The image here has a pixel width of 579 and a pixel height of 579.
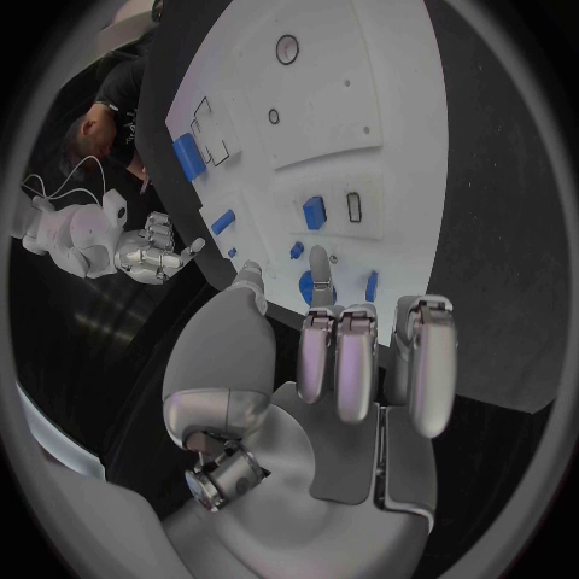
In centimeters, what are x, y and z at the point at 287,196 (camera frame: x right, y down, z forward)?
(-0.3, -8.3, 17.3)

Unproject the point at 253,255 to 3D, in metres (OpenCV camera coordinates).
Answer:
(-0.063, -0.046, 0.280)

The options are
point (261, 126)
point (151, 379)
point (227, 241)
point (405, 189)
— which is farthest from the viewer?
point (151, 379)

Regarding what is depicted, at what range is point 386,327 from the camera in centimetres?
20.7

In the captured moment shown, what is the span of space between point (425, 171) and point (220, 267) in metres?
0.483

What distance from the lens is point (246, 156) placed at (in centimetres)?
17.5

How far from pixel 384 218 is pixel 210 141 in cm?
21.7

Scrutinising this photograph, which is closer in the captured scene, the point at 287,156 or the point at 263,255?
the point at 287,156

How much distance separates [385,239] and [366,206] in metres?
0.035

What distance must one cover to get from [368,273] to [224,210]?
0.755 ft

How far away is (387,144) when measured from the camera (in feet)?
0.305

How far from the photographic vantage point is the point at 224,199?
0.233 metres

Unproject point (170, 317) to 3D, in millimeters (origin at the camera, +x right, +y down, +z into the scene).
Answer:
(-940, 188, 1078)

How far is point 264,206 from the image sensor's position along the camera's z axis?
21.3 centimetres

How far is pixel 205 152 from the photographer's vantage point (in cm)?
19.3

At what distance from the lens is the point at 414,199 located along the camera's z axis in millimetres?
104

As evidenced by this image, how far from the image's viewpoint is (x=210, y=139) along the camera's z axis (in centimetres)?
16.2

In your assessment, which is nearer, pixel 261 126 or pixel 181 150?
pixel 261 126

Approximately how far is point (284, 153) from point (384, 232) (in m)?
0.114

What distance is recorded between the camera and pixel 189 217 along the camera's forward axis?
1.280ft

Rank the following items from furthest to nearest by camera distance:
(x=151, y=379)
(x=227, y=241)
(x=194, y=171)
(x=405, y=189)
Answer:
(x=151, y=379), (x=227, y=241), (x=194, y=171), (x=405, y=189)

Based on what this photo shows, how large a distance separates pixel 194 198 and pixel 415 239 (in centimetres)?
40.8

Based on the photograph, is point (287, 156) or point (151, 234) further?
point (151, 234)
